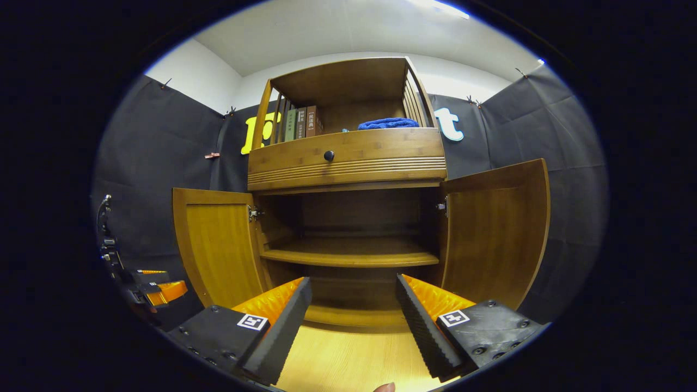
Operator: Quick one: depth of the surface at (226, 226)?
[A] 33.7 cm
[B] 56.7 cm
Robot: A
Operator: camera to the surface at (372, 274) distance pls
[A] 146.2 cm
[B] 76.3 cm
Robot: B
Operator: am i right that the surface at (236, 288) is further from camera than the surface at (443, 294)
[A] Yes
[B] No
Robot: A
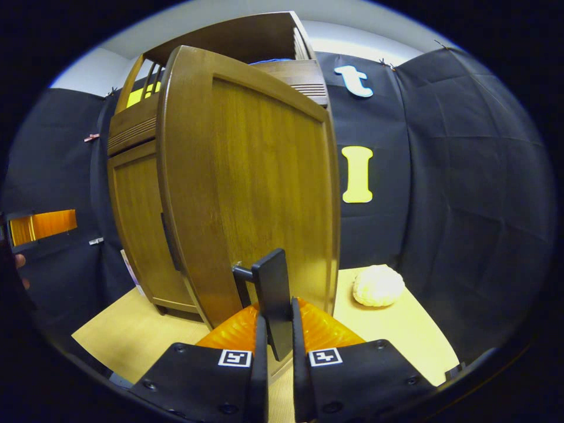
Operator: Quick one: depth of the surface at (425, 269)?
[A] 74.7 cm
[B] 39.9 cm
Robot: A
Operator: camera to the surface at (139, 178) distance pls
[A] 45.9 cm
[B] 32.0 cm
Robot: B
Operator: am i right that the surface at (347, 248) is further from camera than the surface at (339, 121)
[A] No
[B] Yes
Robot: B
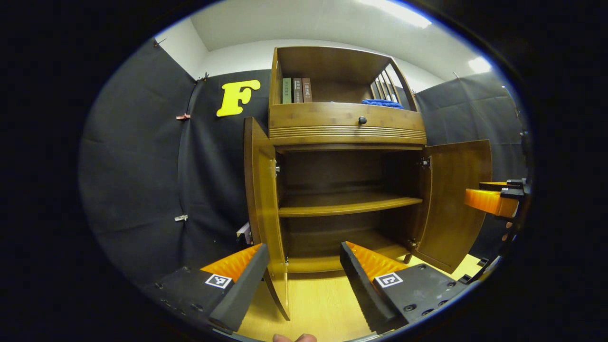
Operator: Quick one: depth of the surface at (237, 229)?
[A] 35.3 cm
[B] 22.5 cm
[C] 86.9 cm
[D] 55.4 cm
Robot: C
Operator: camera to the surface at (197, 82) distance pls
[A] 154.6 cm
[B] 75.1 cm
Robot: B
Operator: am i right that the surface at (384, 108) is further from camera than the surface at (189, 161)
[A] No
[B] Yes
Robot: A
